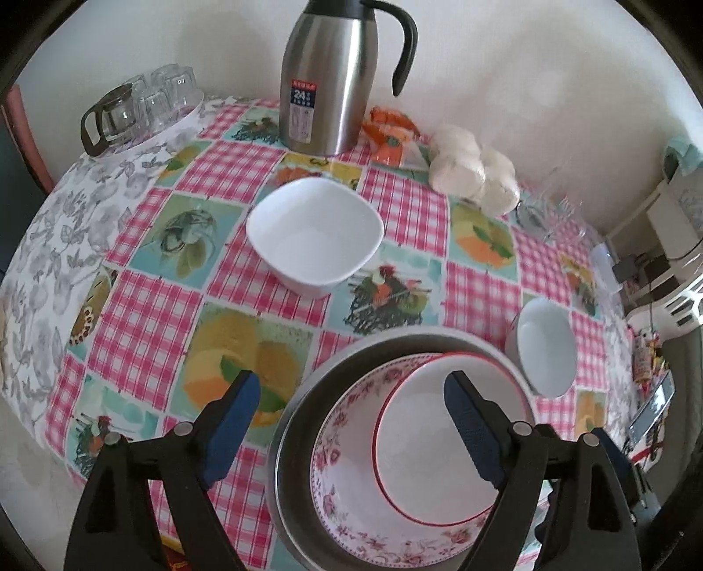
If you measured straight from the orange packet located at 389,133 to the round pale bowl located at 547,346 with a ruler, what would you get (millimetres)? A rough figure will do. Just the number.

360

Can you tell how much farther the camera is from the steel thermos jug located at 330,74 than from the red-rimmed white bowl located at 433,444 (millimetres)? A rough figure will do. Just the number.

50

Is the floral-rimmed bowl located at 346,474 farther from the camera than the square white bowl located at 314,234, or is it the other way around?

square white bowl

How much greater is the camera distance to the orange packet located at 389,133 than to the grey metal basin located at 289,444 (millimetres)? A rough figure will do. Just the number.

176

